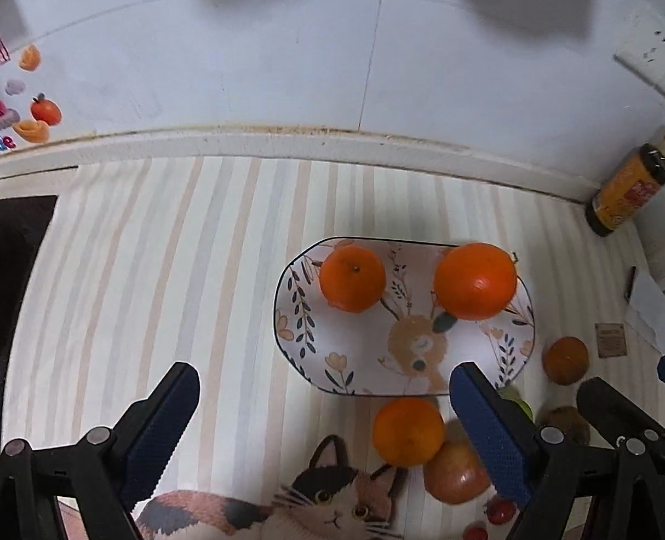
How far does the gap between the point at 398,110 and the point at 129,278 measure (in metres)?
0.360

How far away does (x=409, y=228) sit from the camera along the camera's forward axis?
0.379 m

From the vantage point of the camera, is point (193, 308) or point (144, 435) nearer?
point (144, 435)

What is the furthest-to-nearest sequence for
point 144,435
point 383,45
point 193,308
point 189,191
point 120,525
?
point 189,191, point 193,308, point 383,45, point 144,435, point 120,525

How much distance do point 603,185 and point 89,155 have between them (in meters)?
0.794

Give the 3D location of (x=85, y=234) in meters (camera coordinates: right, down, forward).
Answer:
(-0.319, -0.047, 0.346)

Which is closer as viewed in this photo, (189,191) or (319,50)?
(319,50)

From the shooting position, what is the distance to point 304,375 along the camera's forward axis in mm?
277

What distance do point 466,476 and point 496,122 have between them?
0.374 metres

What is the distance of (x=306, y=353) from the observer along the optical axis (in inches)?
11.76

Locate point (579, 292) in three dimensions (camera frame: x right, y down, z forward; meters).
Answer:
(0.335, 0.030, 0.363)

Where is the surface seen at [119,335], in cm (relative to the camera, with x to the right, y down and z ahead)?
(-22.8, 7.0, 30.2)

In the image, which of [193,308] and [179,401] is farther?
[193,308]

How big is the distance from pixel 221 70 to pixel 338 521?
46.4 cm

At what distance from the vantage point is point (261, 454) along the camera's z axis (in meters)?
0.270

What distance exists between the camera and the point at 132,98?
31.6cm

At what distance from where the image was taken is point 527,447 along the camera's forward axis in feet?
0.212

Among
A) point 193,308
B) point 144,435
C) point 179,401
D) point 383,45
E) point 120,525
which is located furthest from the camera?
point 193,308

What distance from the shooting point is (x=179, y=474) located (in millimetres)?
253

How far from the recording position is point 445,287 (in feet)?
0.964

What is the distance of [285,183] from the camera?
1.288 ft

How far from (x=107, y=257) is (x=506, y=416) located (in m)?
0.414

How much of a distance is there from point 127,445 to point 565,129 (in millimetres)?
486
